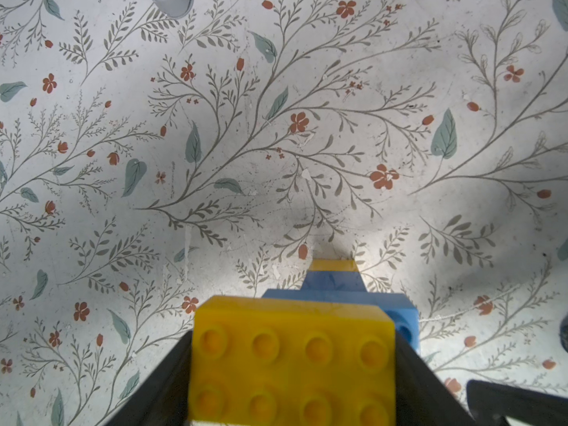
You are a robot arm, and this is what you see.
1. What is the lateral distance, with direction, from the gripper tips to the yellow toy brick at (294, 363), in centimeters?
Right: 0.2 centimeters
